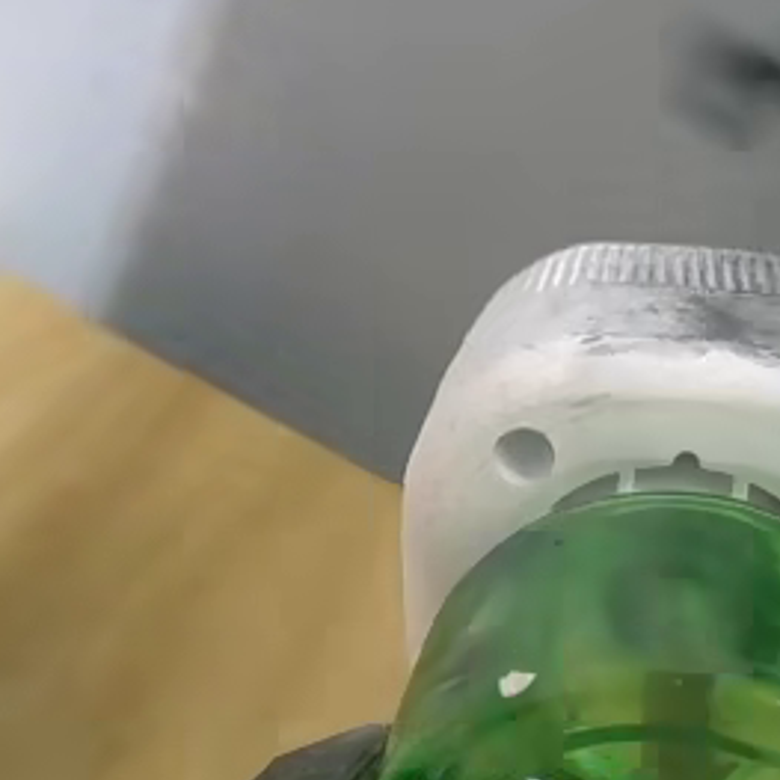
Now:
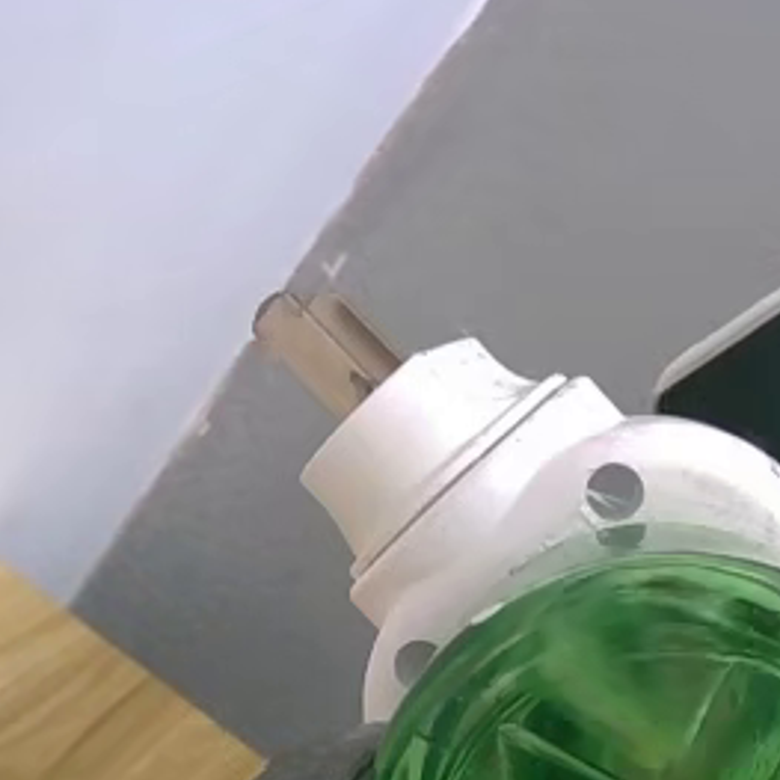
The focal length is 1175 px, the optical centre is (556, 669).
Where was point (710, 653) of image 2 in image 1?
moved
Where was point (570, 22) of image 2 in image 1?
out of view
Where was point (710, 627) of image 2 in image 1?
moved
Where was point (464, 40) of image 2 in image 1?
out of view
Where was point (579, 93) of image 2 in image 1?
out of view
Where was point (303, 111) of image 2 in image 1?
out of view
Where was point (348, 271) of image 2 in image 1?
out of view
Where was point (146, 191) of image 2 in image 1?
out of view
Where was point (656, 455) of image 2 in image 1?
moved
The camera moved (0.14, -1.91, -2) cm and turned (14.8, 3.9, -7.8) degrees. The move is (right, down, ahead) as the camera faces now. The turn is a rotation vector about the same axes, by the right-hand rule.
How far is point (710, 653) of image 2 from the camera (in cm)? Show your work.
In image 1: it moved, so can't triangulate
Depth ~ 8.7 cm
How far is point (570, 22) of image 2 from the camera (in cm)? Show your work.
In image 1: out of view, so can't triangulate
Depth ~ 59.1 cm
